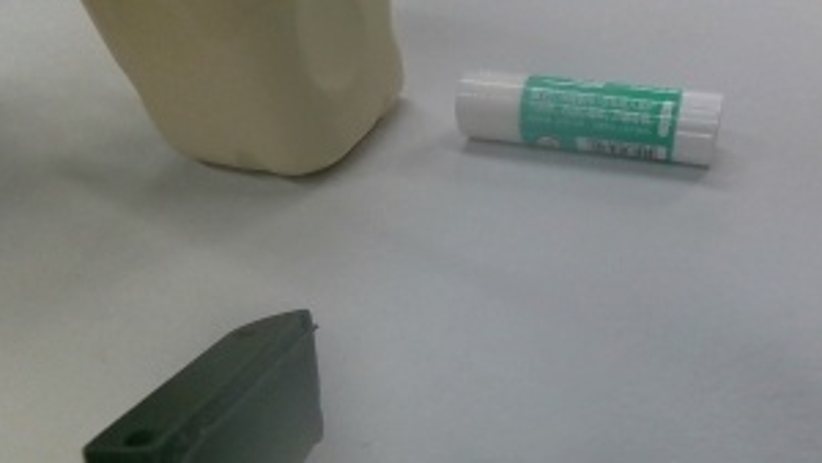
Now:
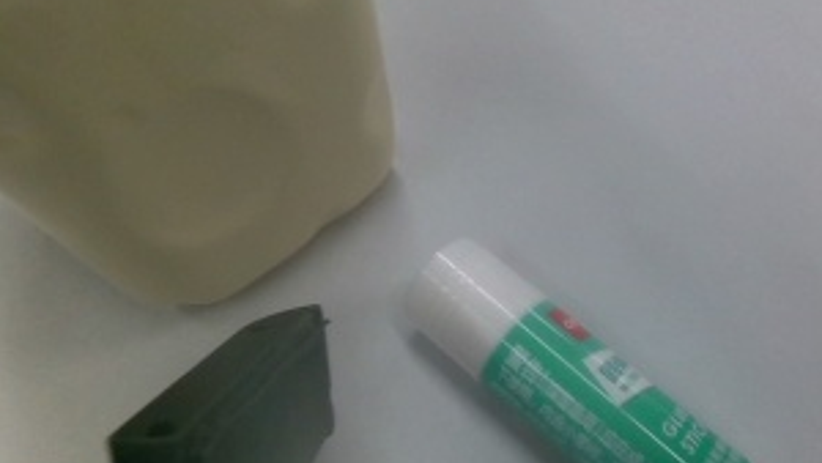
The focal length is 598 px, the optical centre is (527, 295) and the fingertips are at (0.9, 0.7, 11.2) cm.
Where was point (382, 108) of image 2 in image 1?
[395, 34]
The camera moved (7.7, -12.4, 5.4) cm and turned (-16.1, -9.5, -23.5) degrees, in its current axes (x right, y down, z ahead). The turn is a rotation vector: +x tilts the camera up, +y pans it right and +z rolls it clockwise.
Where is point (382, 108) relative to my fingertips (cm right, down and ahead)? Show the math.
Match in image 1: (395, 34)
Lens distortion: small
Corrected for the turn = (395, 34) rotated by (16.1, 9.5, 23.5) degrees = (652, -211)
Disparity in y = -211 − 108 = -319 px
Pixels from centre = -211 − 295 = -506 px
Depth = (focal length × move down − pixels from centre × move ahead) / disparity = (598 × (-12.4) − (-506) × 5.4) / (-319) = (-7415.2 − (-2732.4)) / (-319) = -4682.8 / (-319) = 14.7 cm
Right of the camera = (x − centre x) × depth / focal length = (382 − 527) × 14.7 / 598 = -3.6 cm
Down from the camera = (y − centre y) × depth / focal length = (108 − 295) × 14.7 / 598 = -4.6 cm
Offset = (right, down, depth) − fingertips = (-3.6, -4.6, 14.7) − (0.9, 0.7, 11.2) = (-4.5, -5.3, 3.5) cm
Between the fingers? no
